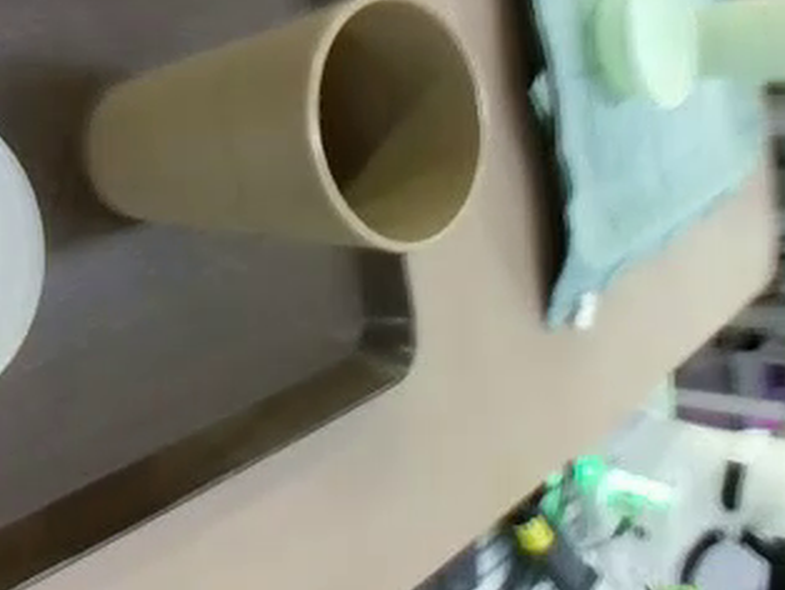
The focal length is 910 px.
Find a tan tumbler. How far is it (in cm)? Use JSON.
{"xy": [281, 153], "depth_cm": 29.0}
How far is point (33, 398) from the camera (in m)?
0.397
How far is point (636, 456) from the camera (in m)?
1.078
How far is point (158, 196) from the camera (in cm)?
36.9
